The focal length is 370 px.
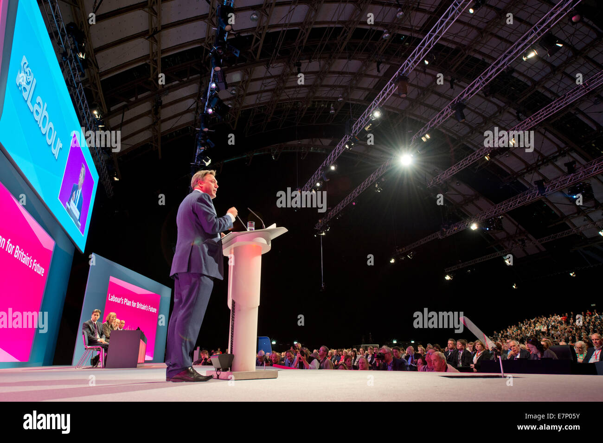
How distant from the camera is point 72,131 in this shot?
515 centimetres

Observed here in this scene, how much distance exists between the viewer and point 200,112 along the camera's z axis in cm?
1023

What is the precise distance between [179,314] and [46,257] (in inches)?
210

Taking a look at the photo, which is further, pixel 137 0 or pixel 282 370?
pixel 137 0

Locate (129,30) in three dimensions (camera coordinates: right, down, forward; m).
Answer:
(-3.36, -3.73, 7.25)

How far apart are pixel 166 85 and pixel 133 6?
2.13 metres

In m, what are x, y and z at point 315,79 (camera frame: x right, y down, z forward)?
(0.41, -4.10, 10.73)

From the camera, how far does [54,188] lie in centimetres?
434

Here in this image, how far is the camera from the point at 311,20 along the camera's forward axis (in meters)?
8.56

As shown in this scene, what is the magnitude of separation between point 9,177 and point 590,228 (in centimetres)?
1647

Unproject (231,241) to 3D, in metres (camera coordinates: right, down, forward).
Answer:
(-0.44, 0.13, 2.33)

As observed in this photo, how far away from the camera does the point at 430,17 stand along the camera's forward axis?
896cm

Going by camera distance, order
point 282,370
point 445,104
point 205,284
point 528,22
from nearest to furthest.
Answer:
point 205,284 → point 282,370 → point 528,22 → point 445,104

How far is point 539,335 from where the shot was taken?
1158 centimetres

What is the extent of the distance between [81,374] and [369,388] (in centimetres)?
254

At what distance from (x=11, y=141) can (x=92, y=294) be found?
493 centimetres

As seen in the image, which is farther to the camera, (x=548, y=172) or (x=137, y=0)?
(x=548, y=172)

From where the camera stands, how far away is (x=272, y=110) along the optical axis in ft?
36.6

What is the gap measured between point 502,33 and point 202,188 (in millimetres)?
9897

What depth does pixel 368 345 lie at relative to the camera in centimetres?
1101

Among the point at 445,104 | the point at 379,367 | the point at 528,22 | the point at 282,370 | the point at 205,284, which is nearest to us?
the point at 205,284

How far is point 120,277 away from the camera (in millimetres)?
8477
